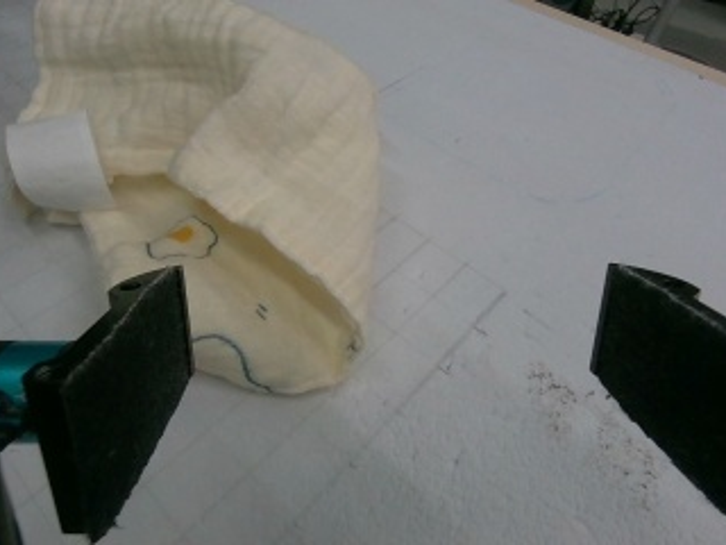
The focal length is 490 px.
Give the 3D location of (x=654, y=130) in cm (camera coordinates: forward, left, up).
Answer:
(29.4, -16.9, 8.3)

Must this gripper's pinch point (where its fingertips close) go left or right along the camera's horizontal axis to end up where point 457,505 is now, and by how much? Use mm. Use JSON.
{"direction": "right", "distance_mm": 25}

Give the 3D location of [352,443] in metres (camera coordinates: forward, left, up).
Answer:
(0.158, 0.003, -0.055)

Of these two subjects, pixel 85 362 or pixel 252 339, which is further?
pixel 252 339

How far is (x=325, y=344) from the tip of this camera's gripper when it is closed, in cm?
6.3

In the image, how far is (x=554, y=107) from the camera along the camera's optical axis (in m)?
0.30

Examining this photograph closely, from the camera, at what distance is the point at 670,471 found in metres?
0.16

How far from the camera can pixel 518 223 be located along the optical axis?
23.1 cm

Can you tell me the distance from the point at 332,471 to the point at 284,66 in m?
0.14

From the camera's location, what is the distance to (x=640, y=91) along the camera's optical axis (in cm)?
32.1

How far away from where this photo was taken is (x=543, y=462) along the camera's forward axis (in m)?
0.16

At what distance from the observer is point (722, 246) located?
0.770 ft

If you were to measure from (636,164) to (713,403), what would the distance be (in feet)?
0.77

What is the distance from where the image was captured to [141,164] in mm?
196

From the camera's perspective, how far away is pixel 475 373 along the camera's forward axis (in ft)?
0.59

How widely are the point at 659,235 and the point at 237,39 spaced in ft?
0.67

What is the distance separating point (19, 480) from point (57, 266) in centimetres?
8.3

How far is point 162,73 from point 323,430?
0.491ft

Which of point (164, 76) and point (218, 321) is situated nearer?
point (218, 321)

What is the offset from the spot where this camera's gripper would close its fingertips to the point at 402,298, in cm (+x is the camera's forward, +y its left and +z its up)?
(8.4, -1.2, -0.4)

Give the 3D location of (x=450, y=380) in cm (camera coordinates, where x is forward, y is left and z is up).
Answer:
(17.6, -3.1, -3.8)

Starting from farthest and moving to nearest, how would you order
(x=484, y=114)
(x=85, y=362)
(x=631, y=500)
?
(x=484, y=114)
(x=631, y=500)
(x=85, y=362)

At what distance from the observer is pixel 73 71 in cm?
19.6

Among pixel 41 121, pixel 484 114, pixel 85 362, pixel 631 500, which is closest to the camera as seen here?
pixel 85 362

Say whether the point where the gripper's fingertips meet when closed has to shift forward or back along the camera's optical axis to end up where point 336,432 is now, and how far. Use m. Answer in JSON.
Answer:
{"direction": "forward", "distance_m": 0.046}

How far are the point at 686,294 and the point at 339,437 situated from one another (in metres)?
0.11

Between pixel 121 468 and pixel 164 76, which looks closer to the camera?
pixel 121 468
